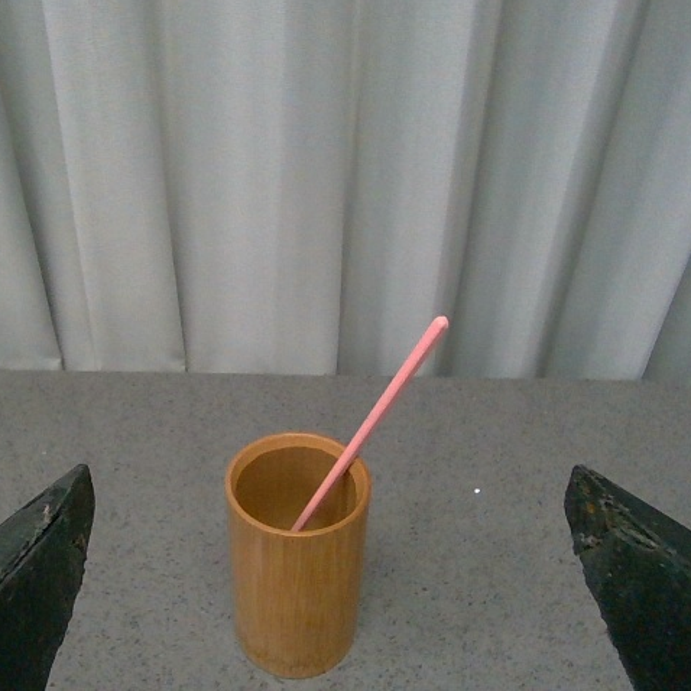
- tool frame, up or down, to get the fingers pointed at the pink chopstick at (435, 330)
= down
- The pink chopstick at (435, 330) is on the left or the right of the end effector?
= right
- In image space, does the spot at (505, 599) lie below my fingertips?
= yes
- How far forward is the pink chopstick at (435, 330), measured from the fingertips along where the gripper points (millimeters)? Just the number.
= 189
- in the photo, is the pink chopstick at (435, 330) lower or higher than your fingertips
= higher
